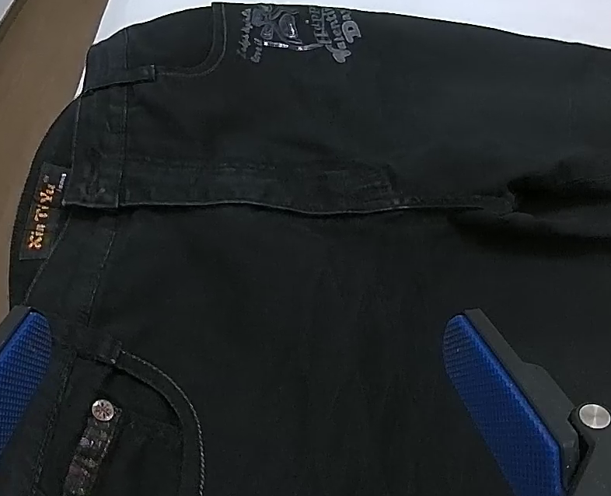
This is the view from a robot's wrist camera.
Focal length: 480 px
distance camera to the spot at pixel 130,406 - 19.8 cm
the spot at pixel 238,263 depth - 24.3 cm
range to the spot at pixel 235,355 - 21.9 cm
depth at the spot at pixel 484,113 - 33.6 cm
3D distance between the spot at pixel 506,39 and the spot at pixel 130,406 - 43.7 cm
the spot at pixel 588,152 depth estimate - 29.9 cm
